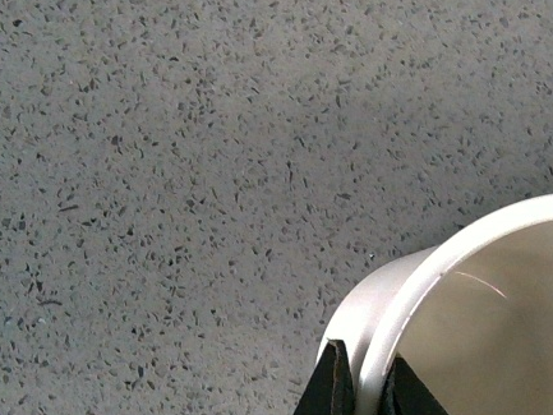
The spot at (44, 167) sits 0.174 m from the camera.
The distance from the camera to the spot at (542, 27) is 0.189 m.
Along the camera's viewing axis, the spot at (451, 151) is 0.179 m out.
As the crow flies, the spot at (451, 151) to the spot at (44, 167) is 0.138 m.
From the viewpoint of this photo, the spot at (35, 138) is 0.176 m away.
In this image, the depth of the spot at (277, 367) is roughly 0.163 m.
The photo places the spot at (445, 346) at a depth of 0.163 m.
